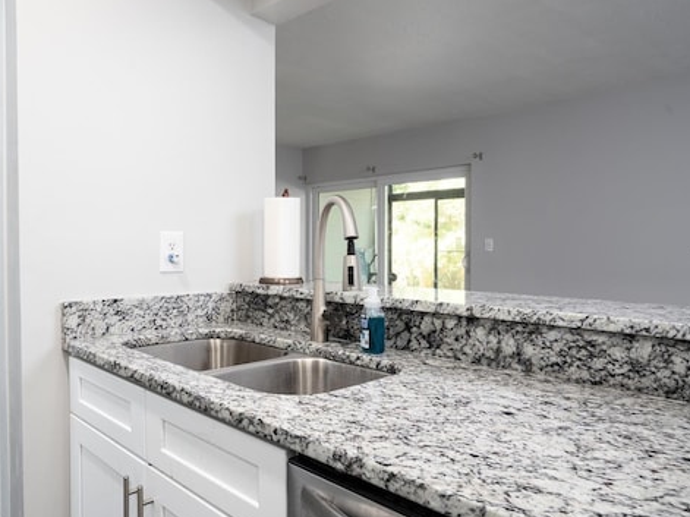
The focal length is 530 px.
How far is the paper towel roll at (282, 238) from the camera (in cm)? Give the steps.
Edges: (282, 196), (282, 279)
Actual span ~ 28.3 cm
Span in the image = 279 - 196 = 83 px
Depth = focal length * actual span / span in the image = 530 * 28.3 / 83 = 180.7 cm
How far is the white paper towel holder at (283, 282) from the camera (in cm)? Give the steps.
Edges: (259, 281), (303, 281)
Actual span ~ 15.1 cm
Span in the image = 303 - 259 = 44 px
Depth = focal length * actual span / span in the image = 530 * 15.1 / 44 = 181.9 cm
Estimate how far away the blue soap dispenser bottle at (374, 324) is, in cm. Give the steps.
Edges: (374, 285), (372, 353)
Actual span ~ 16.9 cm
Span in the image = sqrt((374 - 372)**2 + (353 - 285)**2) = 68 px
Depth = focal length * actual span / span in the image = 530 * 16.9 / 68 = 131.7 cm
